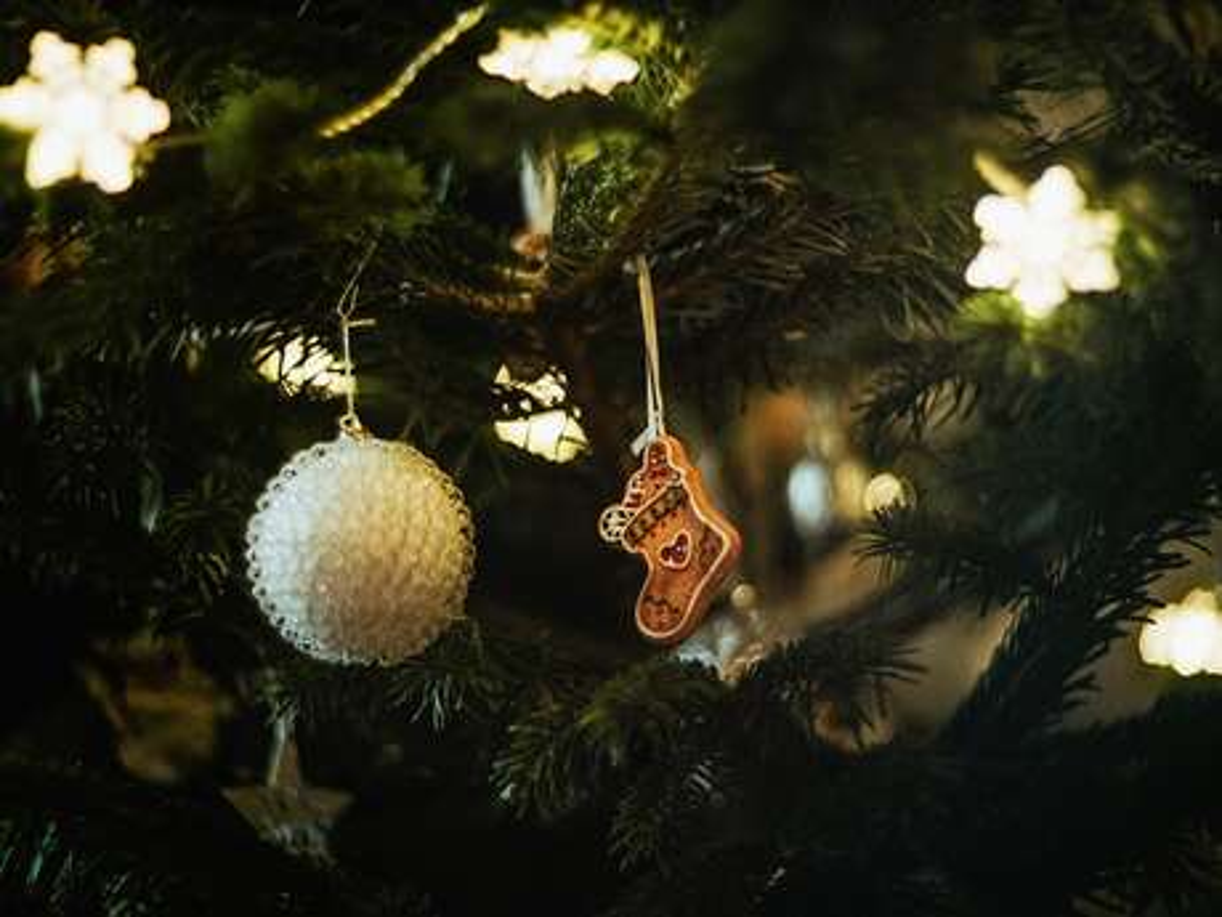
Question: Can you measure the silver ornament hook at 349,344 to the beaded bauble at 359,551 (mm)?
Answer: 124 millimetres.

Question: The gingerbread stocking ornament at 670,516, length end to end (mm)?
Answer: 134 millimetres.

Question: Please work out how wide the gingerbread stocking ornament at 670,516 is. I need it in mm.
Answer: 43 millimetres.

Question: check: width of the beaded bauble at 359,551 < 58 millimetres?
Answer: No.

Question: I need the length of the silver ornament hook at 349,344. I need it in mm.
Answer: 70 millimetres.

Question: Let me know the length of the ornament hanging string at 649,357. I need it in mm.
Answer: 66 millimetres.

